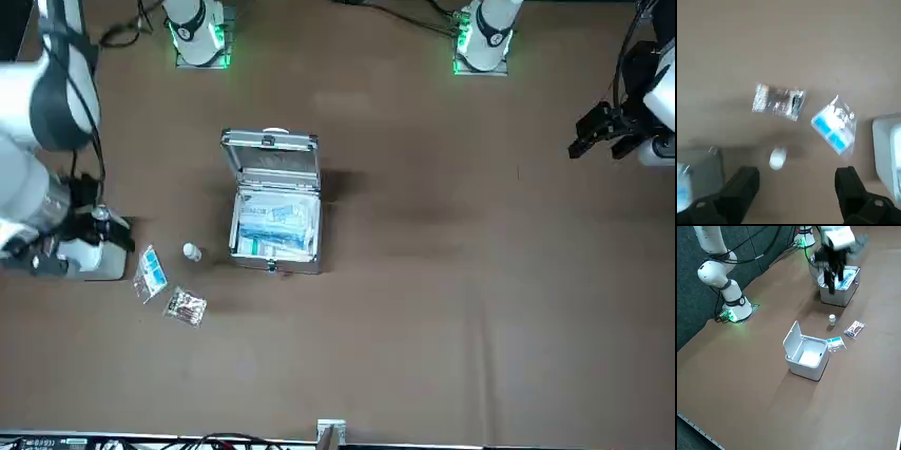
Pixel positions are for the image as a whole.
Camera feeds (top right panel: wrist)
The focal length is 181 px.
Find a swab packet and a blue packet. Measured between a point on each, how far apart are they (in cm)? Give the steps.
Swab packet: pixel (779, 101), depth ≈ 42.8 cm
Blue packet: pixel (835, 125), depth ≈ 43.2 cm
Difference in the image plane ≈ 14.5 cm
Depth difference = 43.2 - 42.8 = 0.4 cm
Straight-line distance = √(difference in the image plane² + depth difference²) = √(14.5² + 0.4²) = 14.5 cm
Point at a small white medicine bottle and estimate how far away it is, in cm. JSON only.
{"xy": [777, 157], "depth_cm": 37.2}
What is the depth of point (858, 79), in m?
0.417
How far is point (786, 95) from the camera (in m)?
0.426
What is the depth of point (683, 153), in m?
0.403
